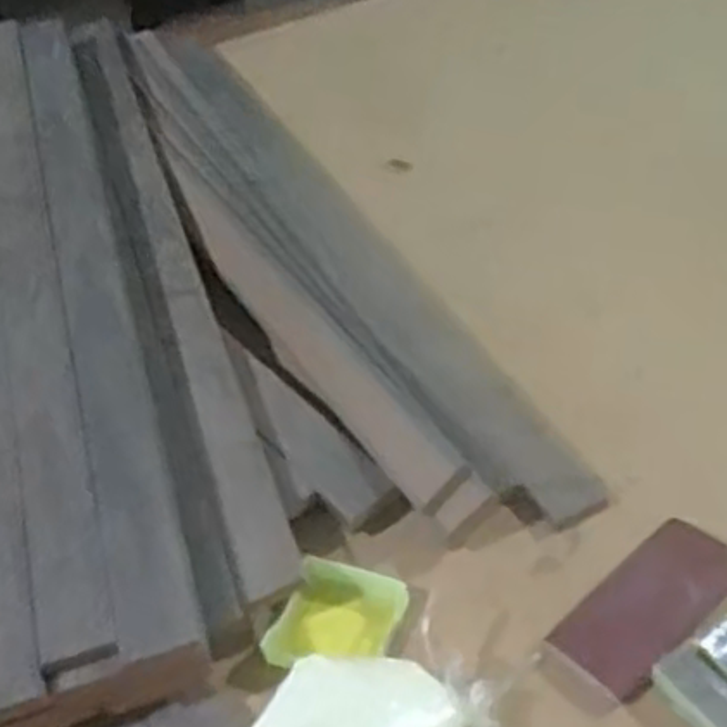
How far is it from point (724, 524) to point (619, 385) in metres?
0.128

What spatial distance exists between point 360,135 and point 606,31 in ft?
0.866

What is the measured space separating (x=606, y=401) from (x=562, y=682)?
21.9 centimetres

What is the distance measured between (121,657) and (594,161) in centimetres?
65.7

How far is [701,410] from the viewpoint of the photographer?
28.31 inches

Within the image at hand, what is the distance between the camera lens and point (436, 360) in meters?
0.758

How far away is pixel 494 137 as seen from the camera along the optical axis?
1.060 meters

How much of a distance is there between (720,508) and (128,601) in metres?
0.360

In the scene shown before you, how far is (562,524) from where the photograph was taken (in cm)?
66.2

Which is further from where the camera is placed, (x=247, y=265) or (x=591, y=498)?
(x=247, y=265)

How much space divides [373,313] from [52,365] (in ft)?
0.756

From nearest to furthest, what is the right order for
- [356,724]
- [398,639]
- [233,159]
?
1. [356,724]
2. [398,639]
3. [233,159]

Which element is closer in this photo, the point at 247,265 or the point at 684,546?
the point at 684,546

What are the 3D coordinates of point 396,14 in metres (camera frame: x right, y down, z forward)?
(0.034, -0.353, 1.099)

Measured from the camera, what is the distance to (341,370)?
2.445 feet

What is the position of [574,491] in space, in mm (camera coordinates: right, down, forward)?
(133, 81, 674)

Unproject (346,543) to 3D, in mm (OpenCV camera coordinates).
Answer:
(-11, 112, 666)

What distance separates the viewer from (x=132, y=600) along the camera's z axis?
22.68 inches

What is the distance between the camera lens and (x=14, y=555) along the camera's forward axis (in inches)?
23.70

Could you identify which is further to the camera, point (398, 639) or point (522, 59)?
point (522, 59)

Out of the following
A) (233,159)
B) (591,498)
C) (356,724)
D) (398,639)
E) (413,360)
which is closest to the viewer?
(356,724)

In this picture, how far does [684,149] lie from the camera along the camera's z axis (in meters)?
0.987

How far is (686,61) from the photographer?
1.038m
